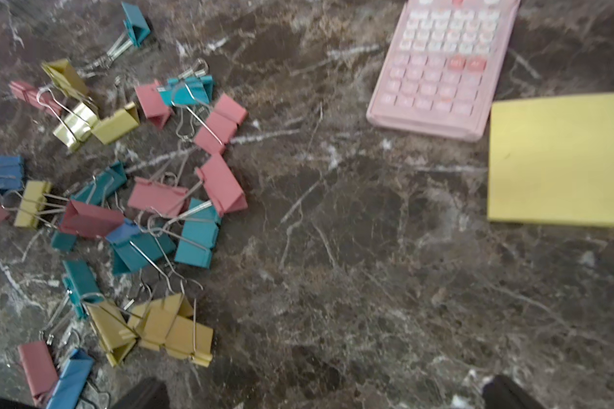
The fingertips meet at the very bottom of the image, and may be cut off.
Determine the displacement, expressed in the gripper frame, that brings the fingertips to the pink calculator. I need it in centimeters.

9.3 centimeters to the right / 8.9 centimeters up / 20.0 centimeters forward

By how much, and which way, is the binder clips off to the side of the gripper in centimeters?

14.7 centimeters to the left

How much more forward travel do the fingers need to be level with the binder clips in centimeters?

20.1 centimeters

